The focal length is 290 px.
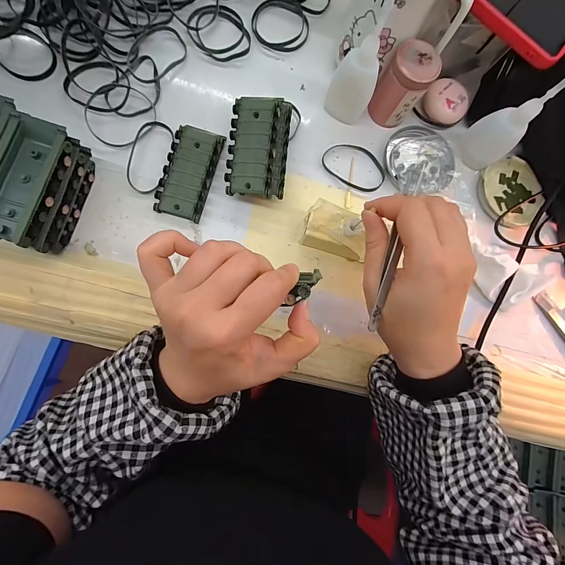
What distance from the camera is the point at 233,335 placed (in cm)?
15.7

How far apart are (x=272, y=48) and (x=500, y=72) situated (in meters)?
0.264

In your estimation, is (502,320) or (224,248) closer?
(224,248)

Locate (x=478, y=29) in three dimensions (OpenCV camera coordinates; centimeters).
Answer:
(18.9, -24.5, 28.1)

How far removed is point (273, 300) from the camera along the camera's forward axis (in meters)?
0.162

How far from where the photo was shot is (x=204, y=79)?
12.09 inches

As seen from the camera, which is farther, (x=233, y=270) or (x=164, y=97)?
(x=164, y=97)

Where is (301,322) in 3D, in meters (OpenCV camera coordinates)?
(0.012, 0.026, 0.186)

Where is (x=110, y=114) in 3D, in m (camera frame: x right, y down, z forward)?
(-0.170, -0.166, 0.286)

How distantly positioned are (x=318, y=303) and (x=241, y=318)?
5.74 inches

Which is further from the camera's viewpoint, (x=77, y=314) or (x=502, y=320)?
(x=502, y=320)

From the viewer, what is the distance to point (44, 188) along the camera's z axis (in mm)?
228

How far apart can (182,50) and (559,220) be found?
455 mm

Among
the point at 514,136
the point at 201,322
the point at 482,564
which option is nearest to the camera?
the point at 201,322

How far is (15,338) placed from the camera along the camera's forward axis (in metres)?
0.511

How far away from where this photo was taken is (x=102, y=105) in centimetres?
28.5

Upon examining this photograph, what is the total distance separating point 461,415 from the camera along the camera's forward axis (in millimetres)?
193

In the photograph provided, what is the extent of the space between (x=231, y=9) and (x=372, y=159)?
0.224 m

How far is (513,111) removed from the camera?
272 millimetres

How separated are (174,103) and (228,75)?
6.8cm

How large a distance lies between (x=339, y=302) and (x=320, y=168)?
0.473 feet

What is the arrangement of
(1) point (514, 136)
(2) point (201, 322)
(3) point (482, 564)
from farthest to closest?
(1) point (514, 136), (3) point (482, 564), (2) point (201, 322)

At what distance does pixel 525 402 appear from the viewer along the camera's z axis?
29.6 cm
